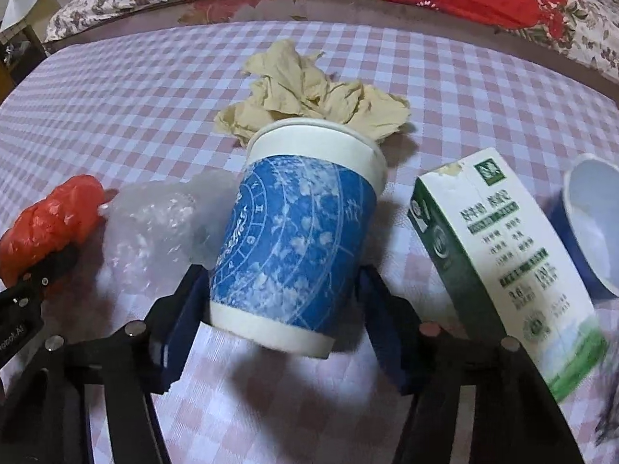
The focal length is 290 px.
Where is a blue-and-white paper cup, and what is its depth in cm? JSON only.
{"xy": [301, 218], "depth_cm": 9.5}
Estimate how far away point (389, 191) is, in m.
0.169
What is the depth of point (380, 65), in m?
0.236
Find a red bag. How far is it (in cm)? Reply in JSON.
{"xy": [52, 223], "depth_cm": 15.6}
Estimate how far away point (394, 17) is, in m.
0.275
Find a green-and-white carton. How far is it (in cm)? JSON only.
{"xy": [503, 257], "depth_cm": 9.6}
